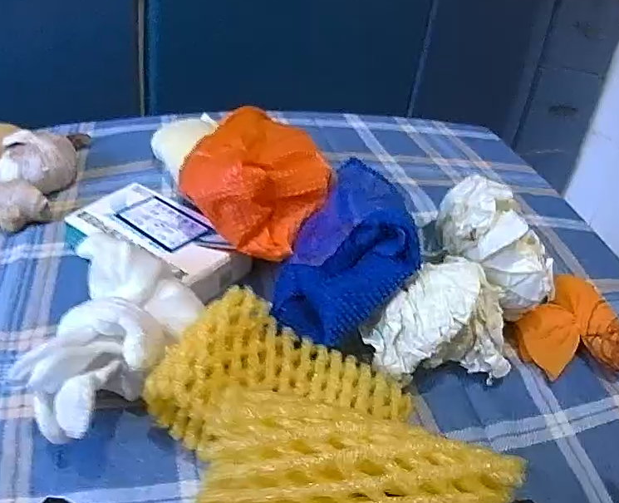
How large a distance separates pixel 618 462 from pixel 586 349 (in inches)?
2.75

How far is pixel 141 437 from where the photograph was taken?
0.558ft

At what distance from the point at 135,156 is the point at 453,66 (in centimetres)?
71.4

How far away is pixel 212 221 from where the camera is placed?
0.23 meters

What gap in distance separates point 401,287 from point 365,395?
4.7 centimetres

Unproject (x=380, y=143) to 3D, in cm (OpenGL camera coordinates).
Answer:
(5.7, 8.9, -40.8)

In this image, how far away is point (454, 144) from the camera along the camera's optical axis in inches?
17.11

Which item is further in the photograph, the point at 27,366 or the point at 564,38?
the point at 564,38

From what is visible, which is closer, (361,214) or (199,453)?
(199,453)

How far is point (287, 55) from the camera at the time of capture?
27.05 inches

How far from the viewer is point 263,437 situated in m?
0.12

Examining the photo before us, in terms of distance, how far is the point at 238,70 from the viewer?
2.161ft

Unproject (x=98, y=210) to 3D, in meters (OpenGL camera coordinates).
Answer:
(-0.109, 0.025, -0.254)

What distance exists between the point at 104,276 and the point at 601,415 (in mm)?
227

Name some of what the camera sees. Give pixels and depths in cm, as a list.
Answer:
- white gloves (107, 338): 16.4 cm

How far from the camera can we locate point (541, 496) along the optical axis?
0.549 feet

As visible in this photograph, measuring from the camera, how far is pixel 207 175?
227 millimetres

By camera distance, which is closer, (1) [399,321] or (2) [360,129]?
(1) [399,321]
